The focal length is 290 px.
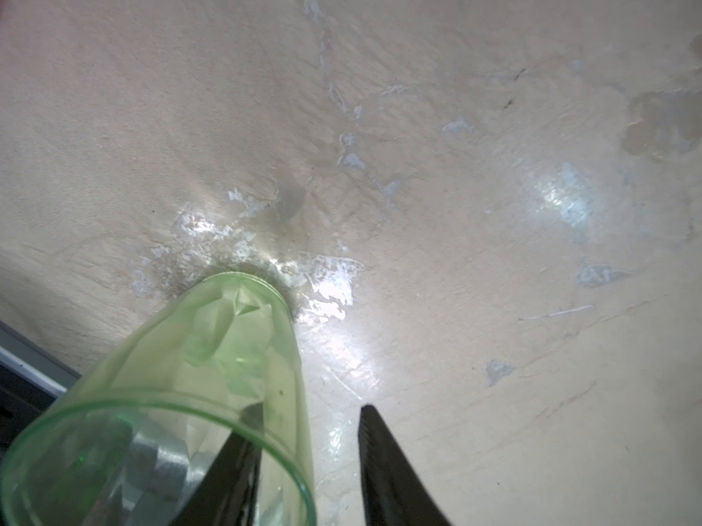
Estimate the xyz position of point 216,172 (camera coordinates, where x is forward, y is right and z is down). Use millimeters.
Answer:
(131, -64, -40)

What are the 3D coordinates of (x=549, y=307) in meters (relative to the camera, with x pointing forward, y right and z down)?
(0.179, 0.108, 0.023)

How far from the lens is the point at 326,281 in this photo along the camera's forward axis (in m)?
0.157

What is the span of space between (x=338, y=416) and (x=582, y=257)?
0.160 meters

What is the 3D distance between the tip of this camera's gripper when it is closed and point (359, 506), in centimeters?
17.4

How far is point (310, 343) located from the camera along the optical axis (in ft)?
0.555

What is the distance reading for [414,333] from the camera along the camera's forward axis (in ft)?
0.574

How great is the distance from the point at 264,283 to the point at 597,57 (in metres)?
0.177

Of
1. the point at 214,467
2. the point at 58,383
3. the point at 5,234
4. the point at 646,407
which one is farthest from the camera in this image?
the point at 646,407

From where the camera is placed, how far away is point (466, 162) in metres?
0.146

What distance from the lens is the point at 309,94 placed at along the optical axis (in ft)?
0.414

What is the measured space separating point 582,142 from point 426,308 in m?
0.103

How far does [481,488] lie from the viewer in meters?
0.227

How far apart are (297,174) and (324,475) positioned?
7.52 inches

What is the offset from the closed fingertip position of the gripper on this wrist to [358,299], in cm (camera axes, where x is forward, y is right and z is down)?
(6.7, 1.5, -3.0)

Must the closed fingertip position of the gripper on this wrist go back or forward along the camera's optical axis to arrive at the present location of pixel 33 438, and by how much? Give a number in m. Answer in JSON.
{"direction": "back", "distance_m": 0.028}

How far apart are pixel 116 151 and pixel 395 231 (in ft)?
0.449

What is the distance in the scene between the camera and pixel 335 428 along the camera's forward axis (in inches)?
7.60

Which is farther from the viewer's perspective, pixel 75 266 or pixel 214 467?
pixel 75 266

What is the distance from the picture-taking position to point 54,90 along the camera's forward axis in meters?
0.110

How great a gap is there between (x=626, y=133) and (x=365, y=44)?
12.6 cm

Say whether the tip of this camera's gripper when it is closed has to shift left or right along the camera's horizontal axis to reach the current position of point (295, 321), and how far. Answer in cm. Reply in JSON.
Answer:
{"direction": "left", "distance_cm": 1.9}

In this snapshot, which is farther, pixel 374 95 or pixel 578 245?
pixel 578 245

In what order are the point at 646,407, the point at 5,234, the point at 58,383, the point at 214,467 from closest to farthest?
1. the point at 214,467
2. the point at 5,234
3. the point at 58,383
4. the point at 646,407

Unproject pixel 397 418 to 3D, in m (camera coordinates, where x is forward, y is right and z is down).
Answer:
(0.196, 0.028, 0.093)

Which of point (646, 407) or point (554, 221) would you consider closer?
point (554, 221)

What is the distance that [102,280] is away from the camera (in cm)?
14.1
